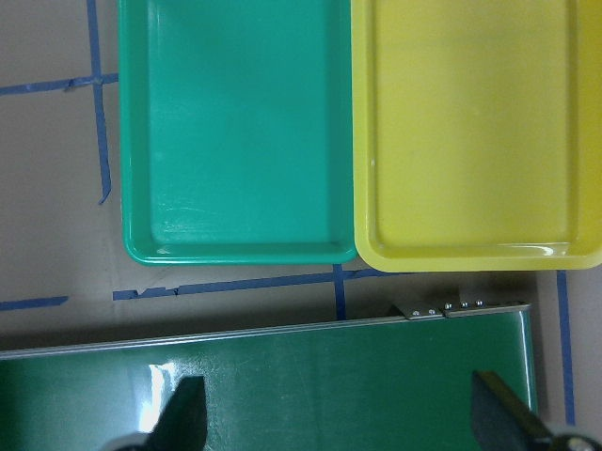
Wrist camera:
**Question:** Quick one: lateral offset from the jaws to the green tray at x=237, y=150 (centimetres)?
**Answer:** 8.3 cm left.

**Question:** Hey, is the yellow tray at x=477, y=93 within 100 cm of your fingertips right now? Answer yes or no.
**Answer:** yes

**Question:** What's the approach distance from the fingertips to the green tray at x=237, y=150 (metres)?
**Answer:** 0.323 m along the approach axis.

